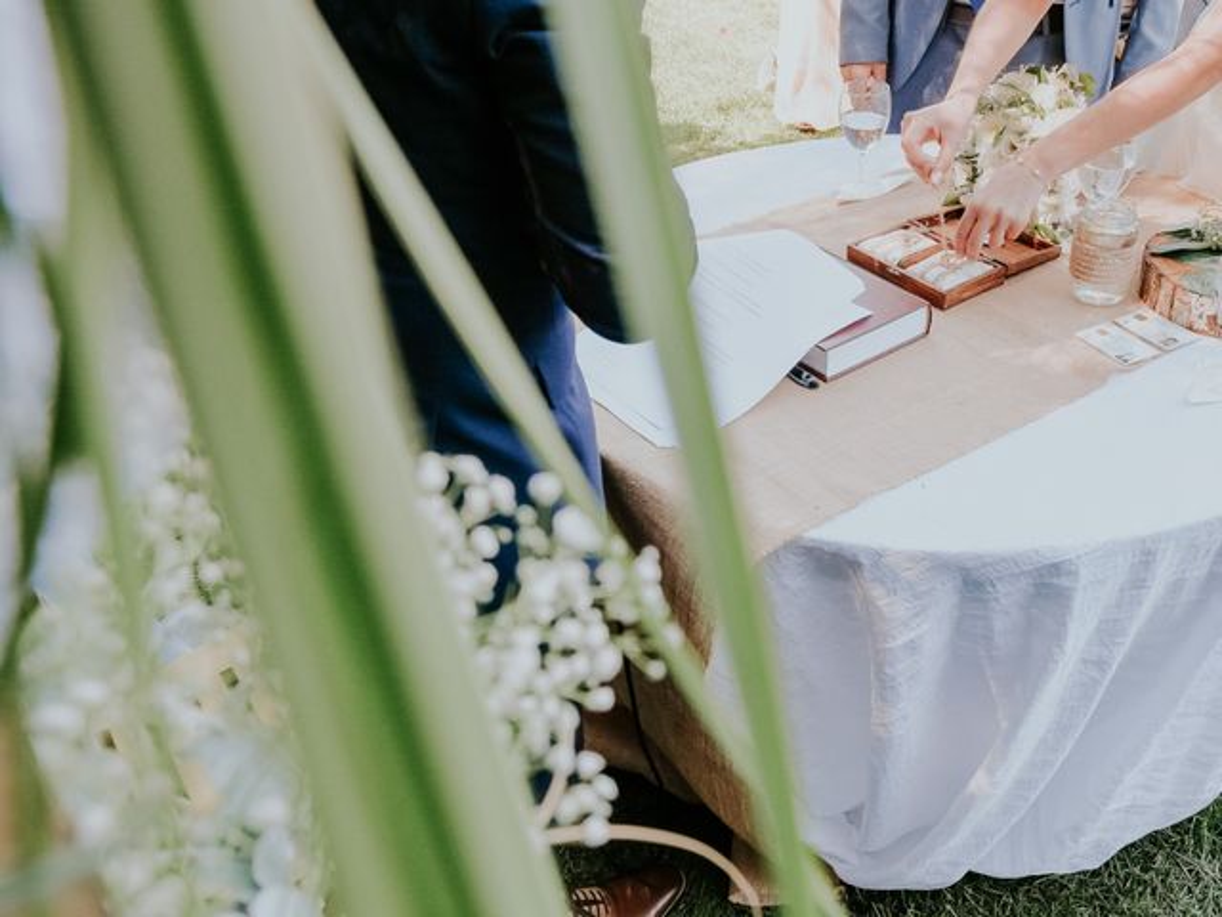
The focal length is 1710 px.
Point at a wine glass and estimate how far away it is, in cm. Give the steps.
Location: (863, 117)
Edge pixels: (858, 188), (867, 77)
Apparent size = sqrt((867 - 858)^2 + (188 - 77)^2) = 111 px
Real size ≈ 20.0 cm
Depth = focal length * real size / apparent size = 1710 * 20.0 / 111 = 308.1 cm
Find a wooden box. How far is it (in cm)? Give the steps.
Location: (928, 255)
Edge pixels: (848, 256), (1058, 256)
Apparent size = 1058 - 848 = 210 px
Real size ≈ 35.2 cm
Depth = focal length * real size / apparent size = 1710 * 35.2 / 210 = 286.6 cm
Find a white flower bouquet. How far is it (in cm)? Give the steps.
Location: (1020, 128)
Edge pixels: (1033, 232), (1039, 67)
Apparent size = sqrt((1039 - 1033)^2 + (232 - 67)^2) = 165 px
Real size ≈ 28.7 cm
Depth = focal length * real size / apparent size = 1710 * 28.7 / 165 = 297.4 cm
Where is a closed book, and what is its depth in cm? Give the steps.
Location: (873, 329)
Edge pixels: (814, 371), (919, 297)
Apparent size = sqrt((919 - 814)^2 + (371 - 297)^2) = 128 px
Real size ≈ 20.1 cm
Depth = focal length * real size / apparent size = 1710 * 20.1 / 128 = 268.5 cm
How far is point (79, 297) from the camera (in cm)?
114.8
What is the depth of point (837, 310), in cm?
267.8
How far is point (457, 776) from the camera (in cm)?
111.5
